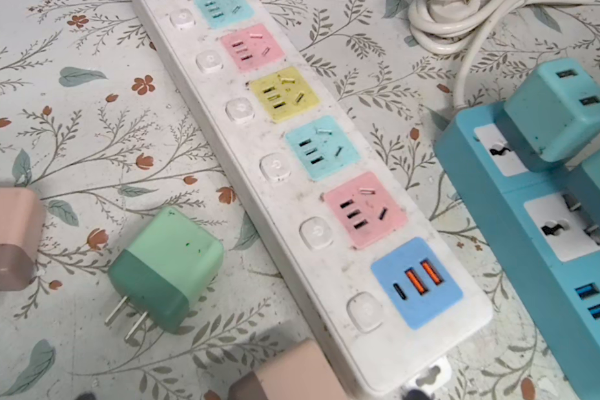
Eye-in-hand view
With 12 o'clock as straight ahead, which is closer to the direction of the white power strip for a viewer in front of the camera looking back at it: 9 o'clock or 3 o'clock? 9 o'clock
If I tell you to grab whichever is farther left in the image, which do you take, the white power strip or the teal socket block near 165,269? the teal socket block
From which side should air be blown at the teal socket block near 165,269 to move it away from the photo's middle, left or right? right
